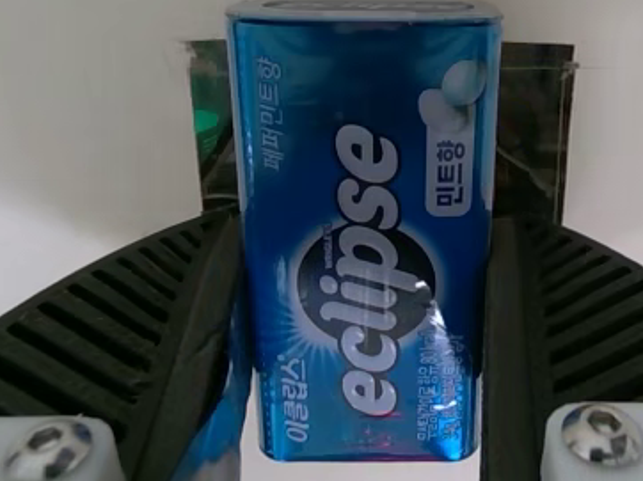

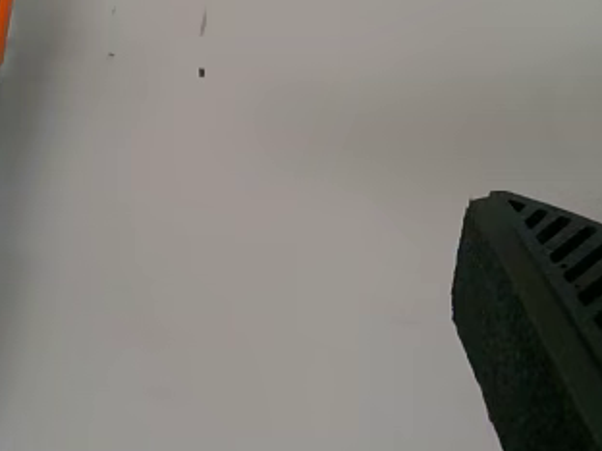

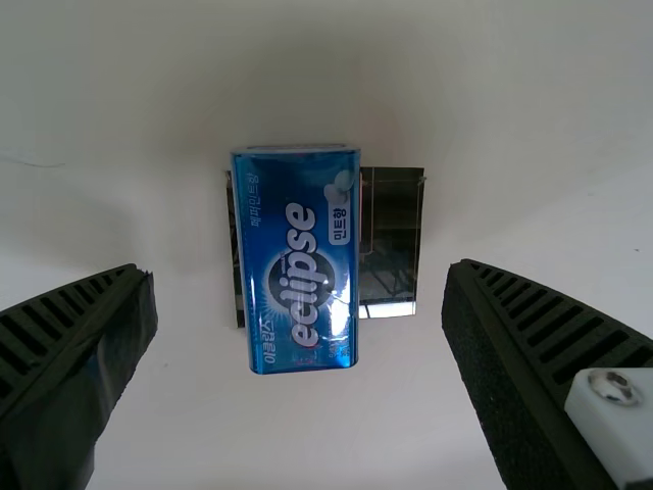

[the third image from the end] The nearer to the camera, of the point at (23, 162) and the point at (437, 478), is the point at (23, 162).
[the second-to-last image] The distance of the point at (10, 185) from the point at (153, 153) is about 84mm.
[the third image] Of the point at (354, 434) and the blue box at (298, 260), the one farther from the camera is the point at (354, 434).
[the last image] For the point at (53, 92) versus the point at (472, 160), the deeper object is the point at (472, 160).
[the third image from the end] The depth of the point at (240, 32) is 97mm.
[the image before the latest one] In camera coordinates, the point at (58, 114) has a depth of 437mm.
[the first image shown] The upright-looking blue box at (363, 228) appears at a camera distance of 107mm.
